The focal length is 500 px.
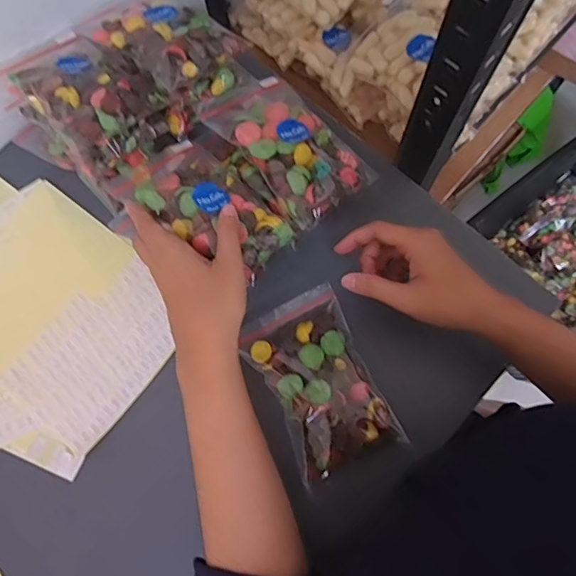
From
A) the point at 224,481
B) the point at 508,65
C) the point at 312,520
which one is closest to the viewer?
the point at 224,481

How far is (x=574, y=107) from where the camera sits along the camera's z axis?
5.025ft

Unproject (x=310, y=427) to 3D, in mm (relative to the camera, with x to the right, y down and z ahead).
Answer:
(18, 110, 395)

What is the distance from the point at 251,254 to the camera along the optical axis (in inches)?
15.01

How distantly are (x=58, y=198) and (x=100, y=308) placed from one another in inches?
4.73

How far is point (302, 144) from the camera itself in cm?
41.8

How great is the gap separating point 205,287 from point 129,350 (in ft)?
0.48

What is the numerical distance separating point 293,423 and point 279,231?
0.507 ft

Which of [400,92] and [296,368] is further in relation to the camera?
[400,92]

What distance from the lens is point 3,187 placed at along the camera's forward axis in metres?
0.49

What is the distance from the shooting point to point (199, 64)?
1.361 feet

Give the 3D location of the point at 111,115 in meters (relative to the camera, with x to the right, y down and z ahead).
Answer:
(-0.141, -0.137, 0.398)

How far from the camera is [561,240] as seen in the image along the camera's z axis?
1.29 m

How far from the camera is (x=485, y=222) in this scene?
1.34m

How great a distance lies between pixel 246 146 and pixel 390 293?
0.17m

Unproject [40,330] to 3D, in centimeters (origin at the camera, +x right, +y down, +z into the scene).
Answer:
(-22.3, 3.8, 44.9)

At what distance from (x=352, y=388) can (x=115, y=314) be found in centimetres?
22.0

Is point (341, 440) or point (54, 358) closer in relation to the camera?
point (341, 440)

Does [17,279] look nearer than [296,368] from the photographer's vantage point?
No

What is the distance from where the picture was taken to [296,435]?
0.40 meters

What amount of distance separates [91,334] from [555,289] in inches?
47.01

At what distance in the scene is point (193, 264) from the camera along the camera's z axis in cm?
34.6

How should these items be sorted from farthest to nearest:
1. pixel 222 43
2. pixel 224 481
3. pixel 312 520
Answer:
pixel 222 43
pixel 312 520
pixel 224 481
